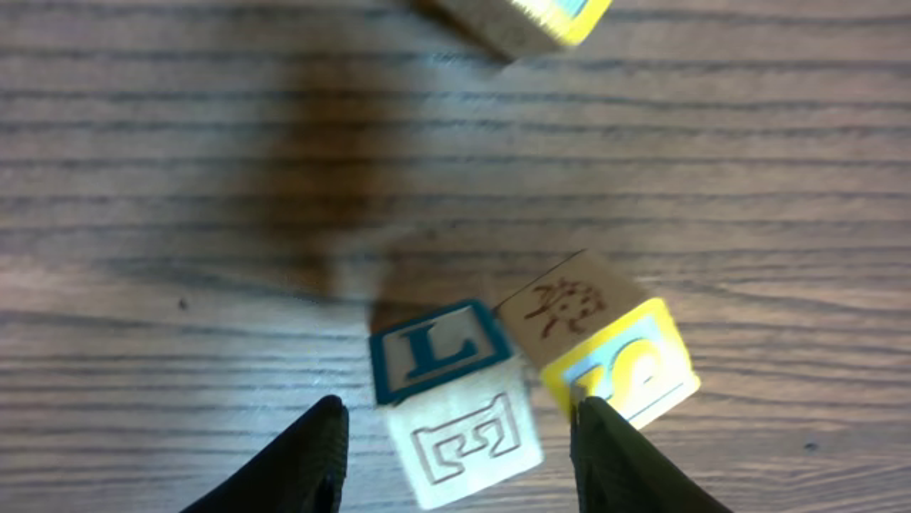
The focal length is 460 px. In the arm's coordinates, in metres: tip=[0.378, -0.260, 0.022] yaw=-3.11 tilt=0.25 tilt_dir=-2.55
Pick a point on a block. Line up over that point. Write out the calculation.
Block: at (453, 405)
Going straight down, the gripper lands at: (452, 421)
Offset right in the picture ≈ 0.000 m
Offset up in the picture ≈ 0.005 m
Picture right, in the arm's axes = (cos(yaw), sin(yaw)) = (cos(-3.11), sin(-3.11)) = (-1.000, -0.032)
Picture up, in the arm's axes = (-sin(yaw), cos(yaw)) = (0.032, -1.000)
Move = offset right * picture right + offset up * picture up = 0.000 * (-1.000, -0.032) + 0.005 * (0.032, -1.000) = (0.000, -0.005) m
New position = tip + move = (0.378, -0.260) + (0.000, -0.005) = (0.378, -0.265) m
Length of the move = sqrt(0.000^2 + (-0.005)^2) = 0.005 m
Lined up to begin with (within 0.02 m)? 0.005 < 0.02, so yes
